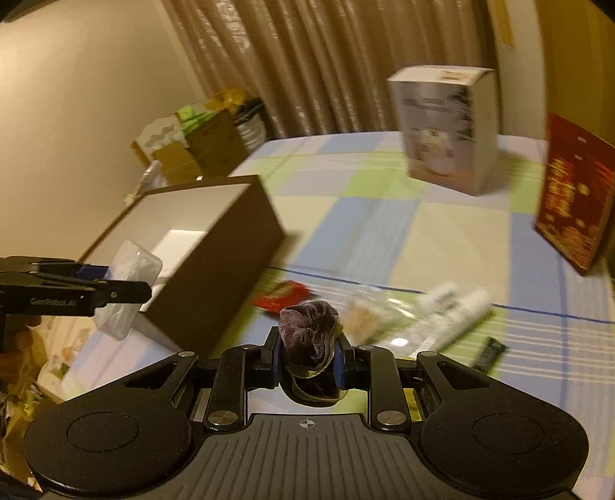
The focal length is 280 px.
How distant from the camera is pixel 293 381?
0.110 meters

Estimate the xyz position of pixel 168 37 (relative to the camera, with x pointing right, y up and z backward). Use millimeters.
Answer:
(-928, 1566, -1352)

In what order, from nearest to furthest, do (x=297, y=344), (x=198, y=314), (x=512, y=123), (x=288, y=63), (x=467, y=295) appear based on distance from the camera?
1. (x=297, y=344)
2. (x=467, y=295)
3. (x=198, y=314)
4. (x=512, y=123)
5. (x=288, y=63)

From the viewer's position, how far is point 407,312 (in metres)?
0.297

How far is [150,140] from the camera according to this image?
1276mm

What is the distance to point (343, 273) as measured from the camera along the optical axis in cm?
36.8

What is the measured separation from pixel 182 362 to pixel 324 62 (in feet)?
5.169

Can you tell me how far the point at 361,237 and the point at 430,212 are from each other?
112mm

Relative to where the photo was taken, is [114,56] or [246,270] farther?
[114,56]

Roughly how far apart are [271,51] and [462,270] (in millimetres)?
1623

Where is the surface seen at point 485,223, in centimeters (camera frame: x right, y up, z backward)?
(25.0, 5.8, -33.9)

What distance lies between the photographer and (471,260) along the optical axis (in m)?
0.309

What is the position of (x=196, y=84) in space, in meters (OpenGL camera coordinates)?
(-0.752, 1.273, -1.643)

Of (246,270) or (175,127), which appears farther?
(175,127)

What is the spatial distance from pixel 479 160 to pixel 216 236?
1.240ft

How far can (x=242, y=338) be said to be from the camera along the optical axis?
345 millimetres

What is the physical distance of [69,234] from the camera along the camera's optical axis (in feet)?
4.036

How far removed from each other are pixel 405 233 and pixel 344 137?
392mm

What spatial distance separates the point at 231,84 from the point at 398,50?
42.52 inches

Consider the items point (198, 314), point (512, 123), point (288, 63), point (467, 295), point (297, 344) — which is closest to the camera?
point (297, 344)

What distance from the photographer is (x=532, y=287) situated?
0.823 feet

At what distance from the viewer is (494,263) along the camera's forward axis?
11.55 inches

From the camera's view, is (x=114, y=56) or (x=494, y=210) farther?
(x=114, y=56)
